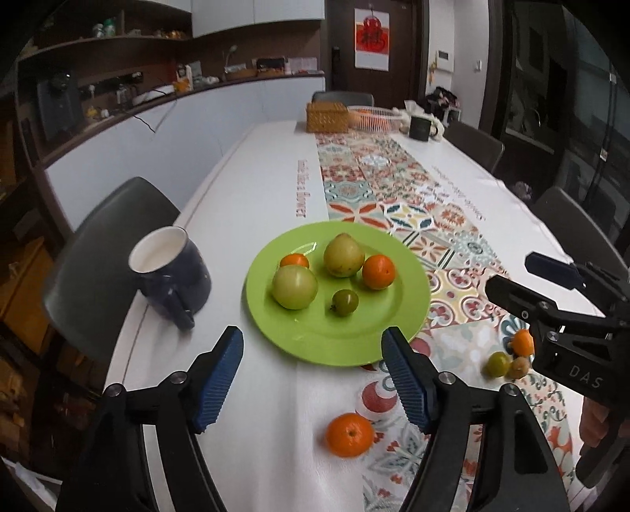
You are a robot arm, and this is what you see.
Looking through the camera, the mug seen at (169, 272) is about 21.7 centimetres away.
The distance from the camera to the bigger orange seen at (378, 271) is 26.7 centimetres.
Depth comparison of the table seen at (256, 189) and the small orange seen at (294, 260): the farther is the table.
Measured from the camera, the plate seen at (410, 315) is 24.5 centimetres away.
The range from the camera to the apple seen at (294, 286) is 24.7 centimetres.
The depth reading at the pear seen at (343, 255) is 27.4 centimetres.
